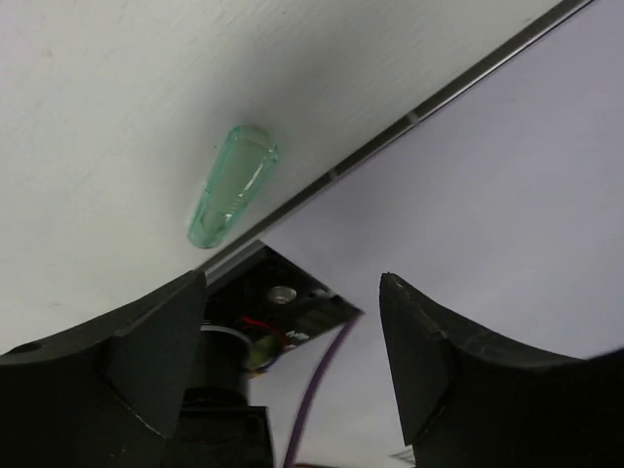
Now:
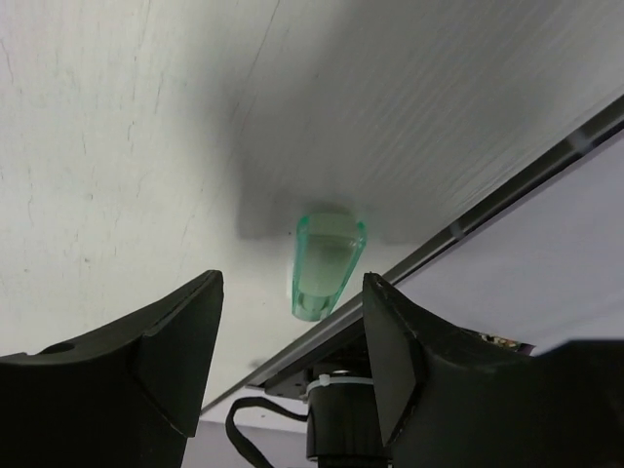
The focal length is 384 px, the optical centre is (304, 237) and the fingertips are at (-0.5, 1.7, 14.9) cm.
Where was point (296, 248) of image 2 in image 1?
[219, 158]
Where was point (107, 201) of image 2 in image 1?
[64, 63]
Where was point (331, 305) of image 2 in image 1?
[227, 229]
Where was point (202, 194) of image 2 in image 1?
[158, 84]
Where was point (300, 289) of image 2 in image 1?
[208, 203]
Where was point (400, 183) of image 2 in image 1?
[312, 117]
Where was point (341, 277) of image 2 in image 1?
[245, 196]
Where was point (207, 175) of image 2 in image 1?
[173, 67]
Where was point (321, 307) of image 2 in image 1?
[218, 228]
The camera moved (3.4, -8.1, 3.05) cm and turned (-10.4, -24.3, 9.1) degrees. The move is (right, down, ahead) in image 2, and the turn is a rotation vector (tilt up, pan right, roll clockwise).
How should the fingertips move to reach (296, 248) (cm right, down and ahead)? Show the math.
Match in image 1: (219, 158)
Lens distortion: small
Without the rotation = (219, 158) rotated by (10.4, 24.3, -9.1) degrees = (366, 84)
Parallax in y = 84 − 248 = -164 px
Pixels from centre = 84 − 237 = -153 px
Depth = (focal length × move down − pixels from centre × move ahead) ÷ parallax = (384 × (-8.1) − (-153) × 3.05) ÷ (-164) = (-3110.4 − (-466.65)) ÷ (-164) = -2643.75 ÷ (-164) = 16.1 cm
Right of the camera = (x − centre x) × depth ÷ focal length = (296 − 304) × 16.1 ÷ 384 = -0.3 cm
Down from the camera = (y − centre y) × depth ÷ focal length = (248 − 237) × 16.1 ÷ 384 = 0.5 cm
Offset = (right, down, depth) − fingertips = (-0.3, 0.5, 16.1) − (-0.5, 1.7, 14.9) = (0.2, -1.2, 1.2) cm
Would closing now pinch that exact spot? no
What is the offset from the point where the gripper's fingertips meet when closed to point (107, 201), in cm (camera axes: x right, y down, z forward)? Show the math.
Match in image 1: (64, 63)
Lens distortion: small
Without the rotation = (64, 63) rotated by (10.4, 24.3, -9.1) degrees = (215, 35)
Parallax in y = 35 − 201 = -166 px
Pixels from centre = 35 − 237 = -202 px
Depth = (focal length × move down − pixels from centre × move ahead) ÷ parallax = (384 × (-8.1) − (-202) × 3.05) ÷ (-166) = (-3110.4 − (-616.1)) ÷ (-166) = -2494.3 ÷ (-166) = 15.0 cm
Right of the camera = (x − centre x) × depth ÷ focal length = (107 − 304) × 15.0 ÷ 384 = -7.7 cm
Down from the camera = (y − centre y) × depth ÷ focal length = (201 − 237) × 15.0 ÷ 384 = -1.4 cm
Offset = (right, down, depth) − fingertips = (-7.7, -1.4, 15.0) − (-0.5, 1.7, 14.9) = (-7.2, -3.1, 0.1) cm
Would closing now pinch that exact spot? no
